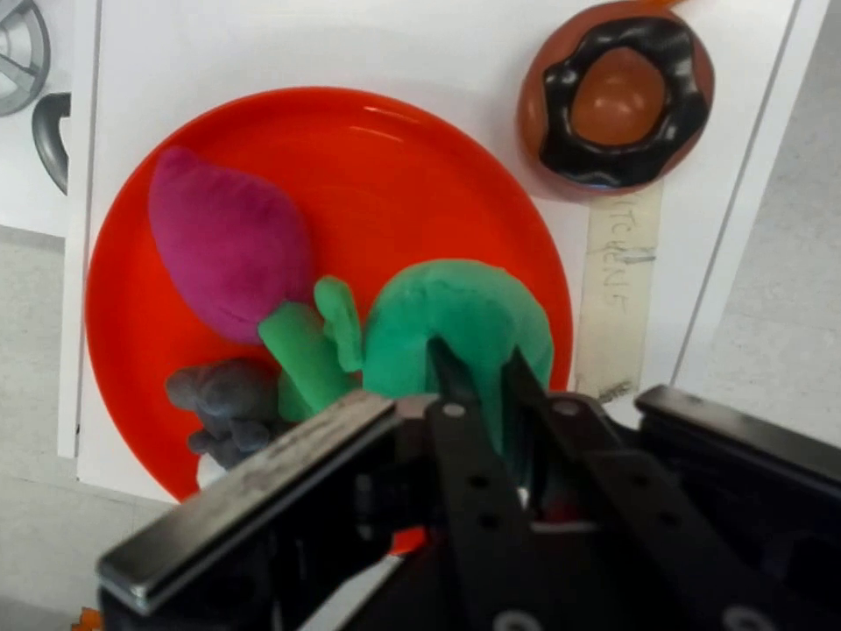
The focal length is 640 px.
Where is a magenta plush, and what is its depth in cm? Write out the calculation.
Position in the image: (223, 217)
Opposite edges: (161, 155), (280, 303)
Span in the image = √((280 - 161)² + (303 - 155)²) = 190 px
Actual span ≈ 6.7 cm
Distance from the camera = focal length × actual span / span in the image = 640 × 6.7 / 190 = 22.6 cm
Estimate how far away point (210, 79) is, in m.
0.243
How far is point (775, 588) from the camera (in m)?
0.074
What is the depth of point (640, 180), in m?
0.210
